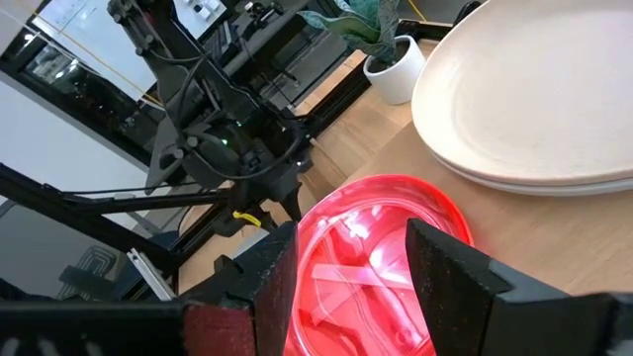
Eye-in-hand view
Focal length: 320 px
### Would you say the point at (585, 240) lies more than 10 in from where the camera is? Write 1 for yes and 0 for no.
0

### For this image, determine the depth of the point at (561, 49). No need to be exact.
24 cm.

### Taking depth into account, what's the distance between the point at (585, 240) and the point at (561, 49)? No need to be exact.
16 cm.

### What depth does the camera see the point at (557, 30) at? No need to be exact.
25 cm.

